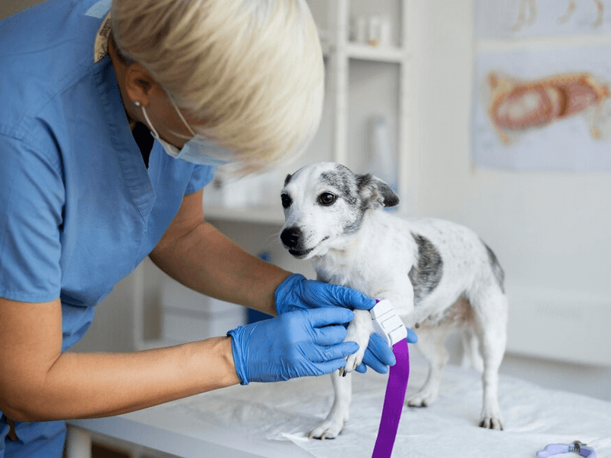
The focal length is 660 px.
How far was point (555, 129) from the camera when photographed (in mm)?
2076

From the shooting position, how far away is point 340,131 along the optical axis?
1972 millimetres

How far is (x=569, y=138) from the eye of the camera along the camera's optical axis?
2.06 metres

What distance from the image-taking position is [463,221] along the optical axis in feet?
7.45

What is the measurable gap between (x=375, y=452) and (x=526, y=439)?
1.00ft

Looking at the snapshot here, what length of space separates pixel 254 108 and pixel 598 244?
1601mm

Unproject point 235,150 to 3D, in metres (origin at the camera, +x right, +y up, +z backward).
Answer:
(-0.09, 0.10, -0.85)

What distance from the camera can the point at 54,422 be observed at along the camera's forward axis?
1.16m

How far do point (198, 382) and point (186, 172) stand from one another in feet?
1.30

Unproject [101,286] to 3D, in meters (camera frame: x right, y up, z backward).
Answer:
(-0.32, -0.09, -1.03)

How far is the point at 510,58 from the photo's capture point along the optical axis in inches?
83.2

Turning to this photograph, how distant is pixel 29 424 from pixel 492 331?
90cm

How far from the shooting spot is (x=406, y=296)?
118 cm

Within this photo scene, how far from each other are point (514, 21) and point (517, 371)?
3.72 feet

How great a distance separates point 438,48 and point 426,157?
371 millimetres

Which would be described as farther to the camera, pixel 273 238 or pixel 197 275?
pixel 273 238

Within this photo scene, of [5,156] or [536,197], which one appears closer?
[5,156]

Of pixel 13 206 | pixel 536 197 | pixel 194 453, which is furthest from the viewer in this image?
pixel 536 197

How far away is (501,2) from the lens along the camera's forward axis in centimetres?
210

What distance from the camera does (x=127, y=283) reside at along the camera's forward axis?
2.64m

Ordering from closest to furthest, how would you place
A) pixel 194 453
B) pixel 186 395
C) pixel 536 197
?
pixel 186 395 → pixel 194 453 → pixel 536 197

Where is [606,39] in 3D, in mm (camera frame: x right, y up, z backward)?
(891, 562, -1968)

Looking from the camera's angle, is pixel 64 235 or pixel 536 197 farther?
pixel 536 197
